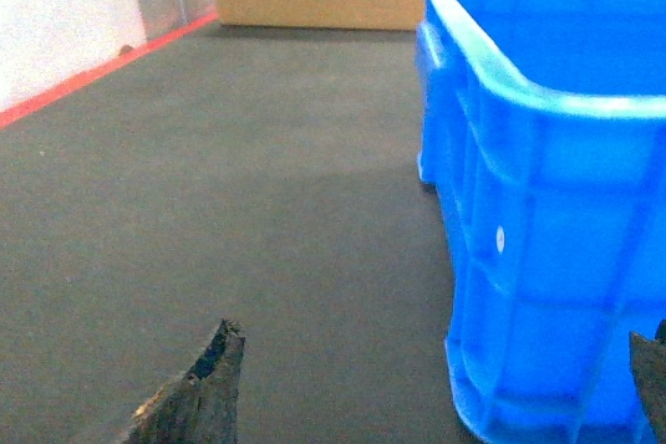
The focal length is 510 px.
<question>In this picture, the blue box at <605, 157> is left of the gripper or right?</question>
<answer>right</answer>
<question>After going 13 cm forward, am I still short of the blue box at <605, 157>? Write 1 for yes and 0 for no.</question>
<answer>0</answer>
